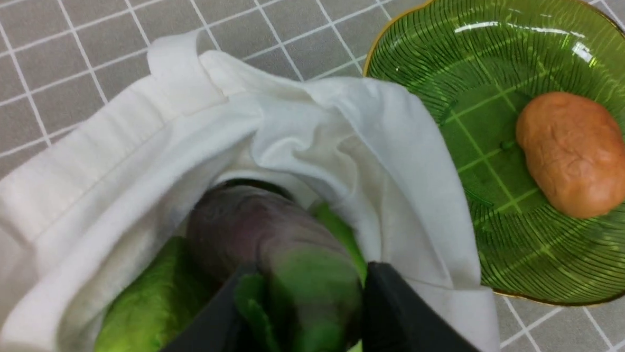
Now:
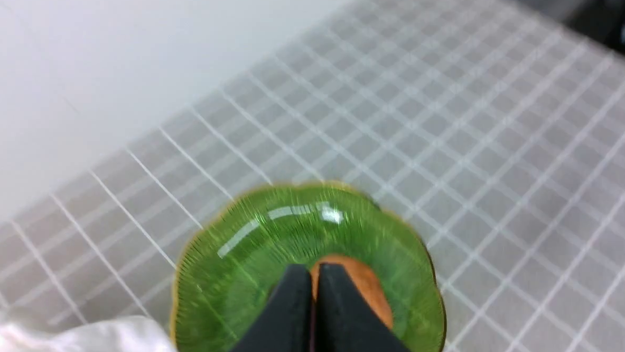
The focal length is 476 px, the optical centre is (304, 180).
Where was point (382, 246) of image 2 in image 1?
[616, 100]
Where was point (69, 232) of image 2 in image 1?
out of view
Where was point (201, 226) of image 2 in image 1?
[384, 17]
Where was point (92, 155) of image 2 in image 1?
out of view
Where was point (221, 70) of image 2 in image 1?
out of view
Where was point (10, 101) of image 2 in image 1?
out of view
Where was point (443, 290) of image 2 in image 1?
out of view
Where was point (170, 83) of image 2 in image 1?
out of view
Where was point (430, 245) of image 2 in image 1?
out of view
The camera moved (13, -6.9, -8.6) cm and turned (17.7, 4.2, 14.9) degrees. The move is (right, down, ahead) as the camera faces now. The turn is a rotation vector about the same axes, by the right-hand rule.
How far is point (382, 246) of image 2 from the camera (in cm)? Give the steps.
Same point in image 1: (616, 100)
Lens distortion: small
With the camera's turn undone = (616, 100) rotated by (-17.7, -4.2, -14.9) degrees = (551, 179)
Shift in x = 551 − 382 = 169 px
Pixels from centre = 551 − 304 = 247 px
Depth = (focal length × move right − pixels from centre × move ahead) ÷ shift = (476 × 13 − 247 × (-8.6)) ÷ 169 = (6188 − (-2124.2)) ÷ 169 = 8312.2 ÷ 169 = 49.2 cm
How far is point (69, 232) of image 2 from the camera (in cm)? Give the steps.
Same point in image 1: out of view, so can't triangulate
Depth by eye ≈ 51.0 cm
